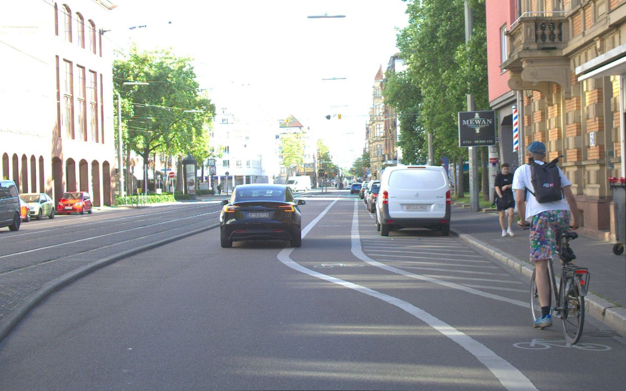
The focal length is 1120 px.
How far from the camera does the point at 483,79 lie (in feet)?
152

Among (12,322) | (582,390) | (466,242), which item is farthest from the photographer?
(466,242)

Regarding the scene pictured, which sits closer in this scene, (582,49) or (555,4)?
(582,49)

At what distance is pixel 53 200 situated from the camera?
202 ft

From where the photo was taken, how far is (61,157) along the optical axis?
2814 inches

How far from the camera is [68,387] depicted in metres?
8.42

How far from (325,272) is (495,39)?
29644mm

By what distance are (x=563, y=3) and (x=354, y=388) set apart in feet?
73.4

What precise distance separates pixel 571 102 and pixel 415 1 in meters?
43.3

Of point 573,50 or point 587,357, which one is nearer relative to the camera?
point 587,357

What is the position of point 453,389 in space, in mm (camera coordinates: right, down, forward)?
(1068, 1482, 8399)

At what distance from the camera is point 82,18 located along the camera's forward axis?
78687 mm

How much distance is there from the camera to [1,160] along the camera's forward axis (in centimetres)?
6011

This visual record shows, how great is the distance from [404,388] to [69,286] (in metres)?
8.43

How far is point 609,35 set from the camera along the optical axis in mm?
22943

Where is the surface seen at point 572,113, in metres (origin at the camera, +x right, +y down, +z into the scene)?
(6.78, -2.00, 29.01)

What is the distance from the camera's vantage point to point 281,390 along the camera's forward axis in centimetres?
837

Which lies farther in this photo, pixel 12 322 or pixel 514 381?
pixel 12 322

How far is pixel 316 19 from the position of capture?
47775 mm

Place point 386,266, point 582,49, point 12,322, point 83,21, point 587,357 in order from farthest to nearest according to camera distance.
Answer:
point 83,21
point 582,49
point 386,266
point 12,322
point 587,357

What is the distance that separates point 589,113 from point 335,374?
18.9 m

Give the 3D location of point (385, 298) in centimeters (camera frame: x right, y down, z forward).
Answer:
(101, 145, 1512)

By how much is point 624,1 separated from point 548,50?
181 inches
